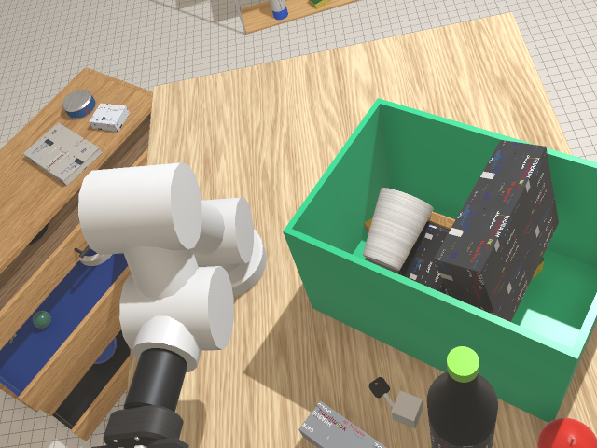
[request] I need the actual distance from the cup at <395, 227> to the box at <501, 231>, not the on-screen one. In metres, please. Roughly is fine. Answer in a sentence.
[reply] The real-world distance between the cup at <395, 227> and the box at <501, 231> is approximately 0.14 m.
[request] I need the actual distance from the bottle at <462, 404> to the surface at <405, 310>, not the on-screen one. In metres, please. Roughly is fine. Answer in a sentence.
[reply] The real-world distance between the bottle at <462, 404> and the surface at <405, 310> is approximately 0.18 m.
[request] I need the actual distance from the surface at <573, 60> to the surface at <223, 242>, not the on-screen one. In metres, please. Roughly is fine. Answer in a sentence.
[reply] The real-world distance between the surface at <573, 60> and the surface at <223, 242> is approximately 1.69 m.
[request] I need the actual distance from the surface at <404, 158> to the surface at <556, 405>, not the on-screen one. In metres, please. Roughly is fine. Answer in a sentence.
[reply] The real-world distance between the surface at <404, 158> and the surface at <556, 405> is approximately 0.42 m.
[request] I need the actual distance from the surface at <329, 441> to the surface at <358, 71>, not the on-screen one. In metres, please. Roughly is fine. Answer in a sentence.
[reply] The real-world distance between the surface at <329, 441> and the surface at <358, 71> is approximately 0.75 m.
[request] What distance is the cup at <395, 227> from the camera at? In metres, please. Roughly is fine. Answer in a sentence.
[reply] The distance from the camera to the cup at <395, 227> comes out to 0.83 m.
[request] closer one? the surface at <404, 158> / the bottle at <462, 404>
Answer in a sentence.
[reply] Of the surface at <404, 158> and the bottle at <462, 404>, the one in front from the camera's view is the bottle at <462, 404>.
